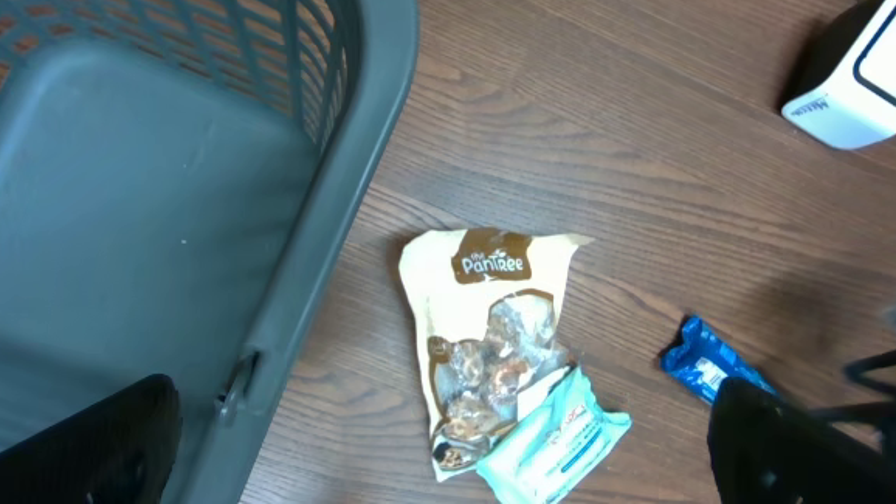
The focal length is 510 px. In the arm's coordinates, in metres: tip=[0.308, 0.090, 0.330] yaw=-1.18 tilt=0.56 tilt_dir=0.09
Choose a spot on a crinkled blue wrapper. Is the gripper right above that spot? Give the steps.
Crinkled blue wrapper: pixel (703, 362)
Going straight down, the gripper lands at: (365, 294)
Gap right in the image ≈ 0.301 m
Gap up in the image ≈ -0.060 m
Image right, in the arm's axes = (cos(yaw), sin(yaw)) = (cos(-1.18), sin(-1.18)) = (0.381, -0.925)
Image up, in the arm's axes = (-sin(yaw), cos(yaw)) = (0.925, 0.381)
Move = gap right * image right + gap up * image up = 0.301 * (0.381, -0.925) + (-0.060) * (0.925, 0.381) = (0.059, -0.301) m
Target = tip + move = (0.308, 0.090) + (0.059, -0.301) = (0.367, -0.211) m
Distance to move = sqrt(0.059^2 + (-0.301)^2) = 0.307 m
Lined up (within 0.02 m)? 0.307 >= 0.02, so no
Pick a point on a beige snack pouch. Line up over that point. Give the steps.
Beige snack pouch: pixel (482, 273)
Going straight down, the gripper lands at: (365, 294)
Gap right in the image ≈ 0.090 m
Gap up in the image ≈ 0.019 m
Image right, in the arm's axes = (cos(yaw), sin(yaw)) = (cos(-1.18), sin(-1.18)) = (0.381, -0.925)
Image up, in the arm's axes = (-sin(yaw), cos(yaw)) = (0.925, 0.381)
Move = gap right * image right + gap up * image up = 0.090 * (0.381, -0.925) + 0.019 * (0.925, 0.381) = (0.052, -0.076) m
Target = tip + move = (0.308, 0.090) + (0.052, -0.076) = (0.360, 0.014) m
Distance to move = sqrt(0.052^2 + (-0.076)^2) = 0.092 m
Already lined up (within 0.02 m)? 0.092 >= 0.02, so no
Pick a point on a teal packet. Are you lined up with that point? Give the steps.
Teal packet: pixel (565, 436)
Going straight down, the gripper lands at: (365, 294)
Gap right in the image ≈ 0.162 m
Gap up in the image ≈ -0.114 m
Image right, in the arm's axes = (cos(yaw), sin(yaw)) = (cos(-1.18), sin(-1.18)) = (0.381, -0.925)
Image up, in the arm's axes = (-sin(yaw), cos(yaw)) = (0.925, 0.381)
Move = gap right * image right + gap up * image up = 0.162 * (0.381, -0.925) + (-0.114) * (0.925, 0.381) = (-0.044, -0.193) m
Target = tip + move = (0.308, 0.090) + (-0.044, -0.193) = (0.264, -0.103) m
Distance to move = sqrt((-0.044)^2 + (-0.193)^2) = 0.198 m
Lined up (within 0.02 m)? 0.198 >= 0.02, so no
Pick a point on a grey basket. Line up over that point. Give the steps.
Grey basket: pixel (175, 78)
Going straight down, the gripper lands at: (365, 294)
Gap right in the image ≈ -0.151 m
Gap up in the image ≈ 0.169 m
Image right, in the arm's axes = (cos(yaw), sin(yaw)) = (cos(-1.18), sin(-1.18)) = (0.381, -0.925)
Image up, in the arm's axes = (-sin(yaw), cos(yaw)) = (0.925, 0.381)
Move = gap right * image right + gap up * image up = -0.151 * (0.381, -0.925) + 0.169 * (0.925, 0.381) = (0.099, 0.204) m
Target = tip + move = (0.308, 0.090) + (0.099, 0.204) = (0.407, 0.294) m
Distance to move = sqrt(0.099^2 + 0.204^2) = 0.227 m
Already lined up (within 0.02 m)? 0.227 >= 0.02, so no
